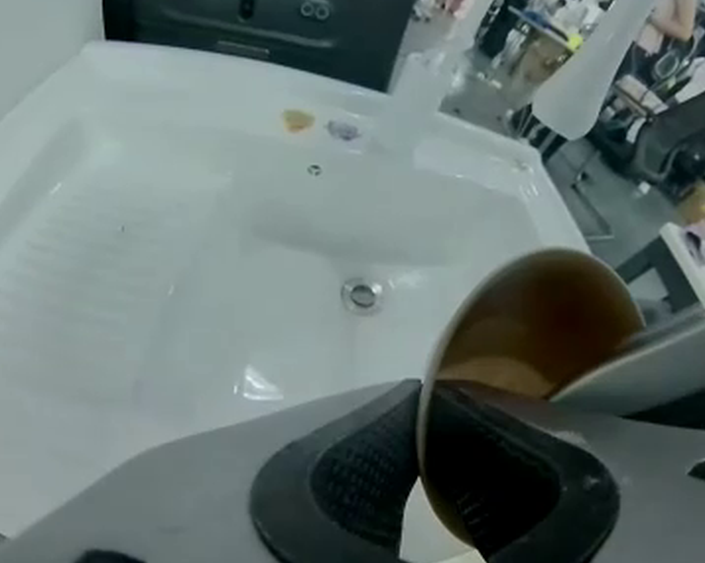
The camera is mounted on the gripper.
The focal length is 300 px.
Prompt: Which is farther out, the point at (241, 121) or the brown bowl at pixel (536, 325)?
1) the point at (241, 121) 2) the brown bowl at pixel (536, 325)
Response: 1)

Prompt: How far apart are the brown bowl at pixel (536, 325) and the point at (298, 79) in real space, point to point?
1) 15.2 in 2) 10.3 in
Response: 1)

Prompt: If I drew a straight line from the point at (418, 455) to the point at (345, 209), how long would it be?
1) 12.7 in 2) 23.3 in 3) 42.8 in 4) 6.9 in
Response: 1)

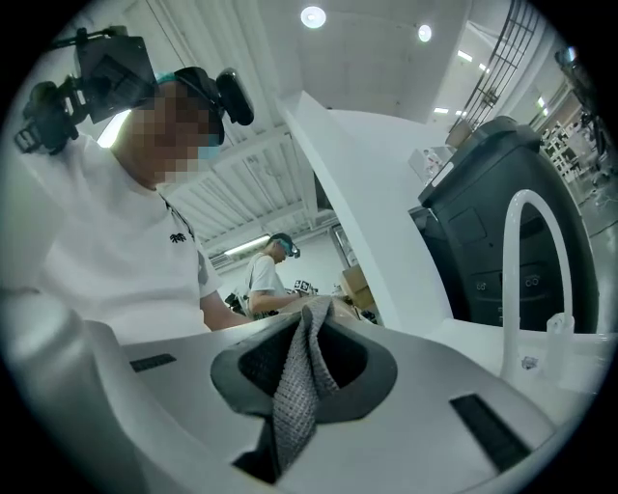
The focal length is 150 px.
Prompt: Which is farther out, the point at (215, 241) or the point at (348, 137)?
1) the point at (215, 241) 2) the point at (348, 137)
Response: 1)

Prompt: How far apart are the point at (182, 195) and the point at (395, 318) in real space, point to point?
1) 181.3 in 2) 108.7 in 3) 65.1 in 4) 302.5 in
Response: 2)

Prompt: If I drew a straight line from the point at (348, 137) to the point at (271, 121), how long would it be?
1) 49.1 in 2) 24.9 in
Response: 1)

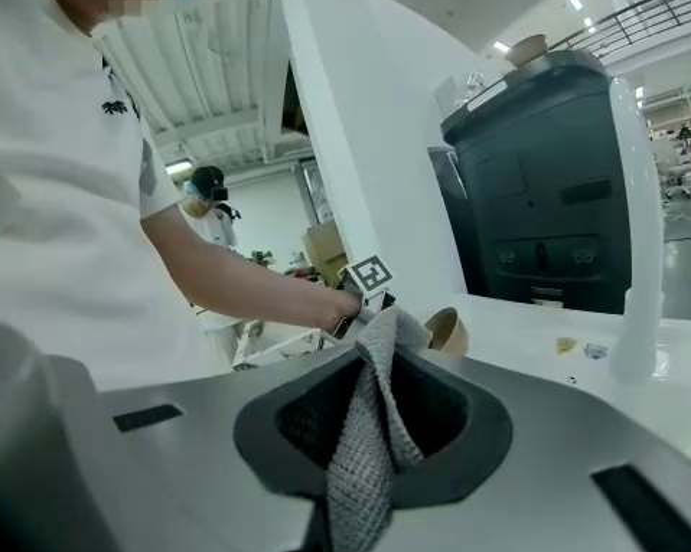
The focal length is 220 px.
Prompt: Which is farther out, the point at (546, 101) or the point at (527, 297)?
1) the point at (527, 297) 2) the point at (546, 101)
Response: 1)

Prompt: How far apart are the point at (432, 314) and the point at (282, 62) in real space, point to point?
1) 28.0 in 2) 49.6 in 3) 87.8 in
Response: 3)

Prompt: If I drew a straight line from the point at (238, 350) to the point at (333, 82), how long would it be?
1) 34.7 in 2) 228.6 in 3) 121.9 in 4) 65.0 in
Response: 1)

